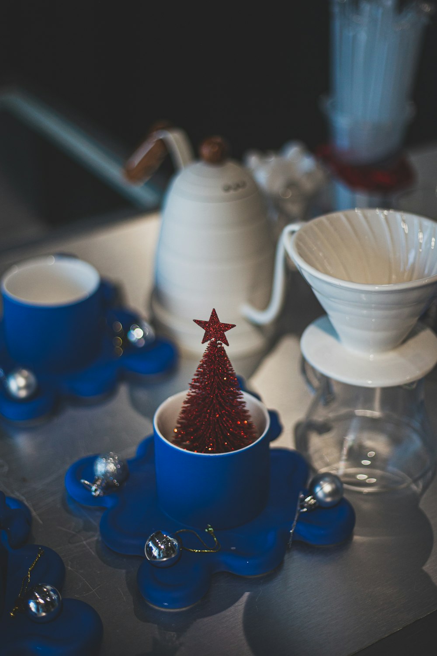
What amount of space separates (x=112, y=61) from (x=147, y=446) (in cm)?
176

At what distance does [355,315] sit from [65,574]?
0.25 metres

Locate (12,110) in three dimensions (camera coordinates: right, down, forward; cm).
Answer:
(-38, -40, 128)

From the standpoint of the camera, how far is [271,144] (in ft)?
6.77

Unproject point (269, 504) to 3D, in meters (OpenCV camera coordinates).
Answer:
(0.04, 0.12, 0.49)

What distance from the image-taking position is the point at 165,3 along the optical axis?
190cm

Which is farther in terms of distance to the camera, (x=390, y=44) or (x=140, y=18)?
(x=140, y=18)

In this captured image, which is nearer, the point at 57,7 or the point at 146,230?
the point at 146,230

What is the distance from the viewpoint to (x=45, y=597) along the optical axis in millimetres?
404

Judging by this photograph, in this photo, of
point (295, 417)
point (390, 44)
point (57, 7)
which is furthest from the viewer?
point (57, 7)

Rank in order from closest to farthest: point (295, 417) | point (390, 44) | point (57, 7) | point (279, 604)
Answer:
point (279, 604)
point (295, 417)
point (390, 44)
point (57, 7)

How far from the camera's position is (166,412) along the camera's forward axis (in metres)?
0.48

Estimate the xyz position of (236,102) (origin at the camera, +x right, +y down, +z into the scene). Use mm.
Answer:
(52, -658, 2039)

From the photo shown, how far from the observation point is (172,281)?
0.64 meters

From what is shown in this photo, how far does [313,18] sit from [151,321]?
137cm

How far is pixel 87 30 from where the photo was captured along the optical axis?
6.49 ft

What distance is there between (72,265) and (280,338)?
212mm

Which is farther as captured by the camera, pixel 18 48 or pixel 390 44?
pixel 18 48

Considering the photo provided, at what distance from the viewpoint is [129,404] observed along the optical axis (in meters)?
0.61

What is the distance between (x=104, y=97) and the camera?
209 centimetres

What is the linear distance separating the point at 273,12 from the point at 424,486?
1.63 metres

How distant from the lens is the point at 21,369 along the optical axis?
0.59 meters

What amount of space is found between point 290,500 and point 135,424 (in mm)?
160
